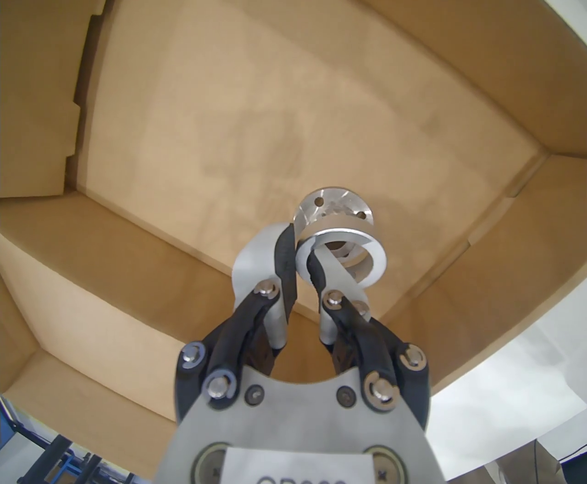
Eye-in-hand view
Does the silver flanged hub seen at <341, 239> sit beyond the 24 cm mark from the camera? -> no
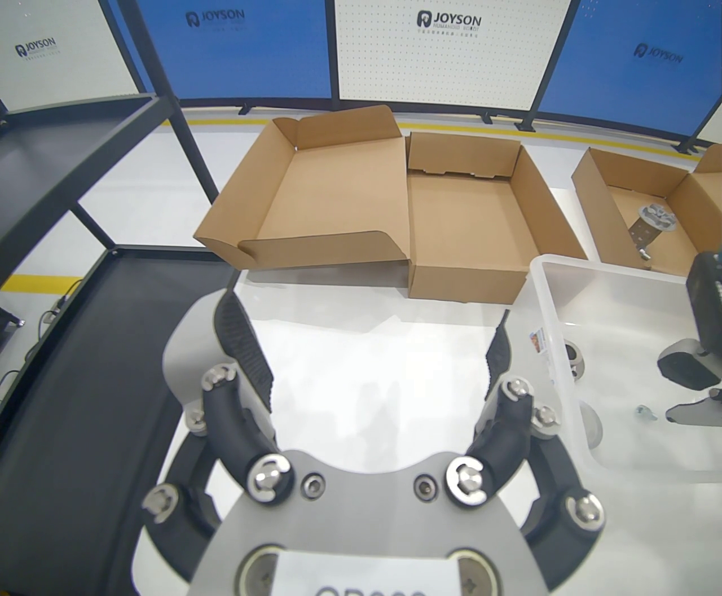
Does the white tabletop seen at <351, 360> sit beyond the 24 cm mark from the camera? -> yes
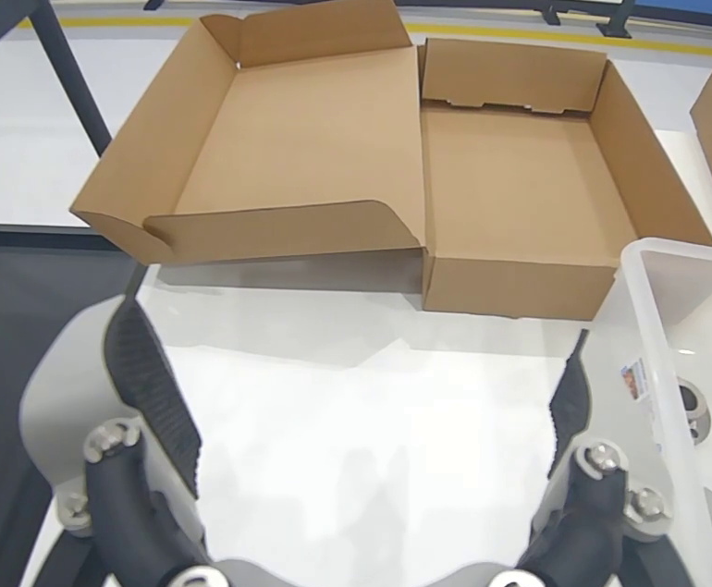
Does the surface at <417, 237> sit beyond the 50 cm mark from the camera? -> no
